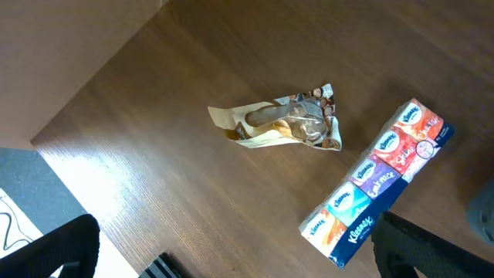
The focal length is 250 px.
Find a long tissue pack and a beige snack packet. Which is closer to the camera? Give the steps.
Long tissue pack: at (336, 227), depth ~ 35.6 cm
Beige snack packet: at (294, 119), depth ~ 39.7 cm
Depths: 35.6 < 39.7
Closer: long tissue pack
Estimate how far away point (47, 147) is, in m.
0.498
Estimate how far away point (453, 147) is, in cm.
41.0
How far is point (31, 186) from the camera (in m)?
1.416
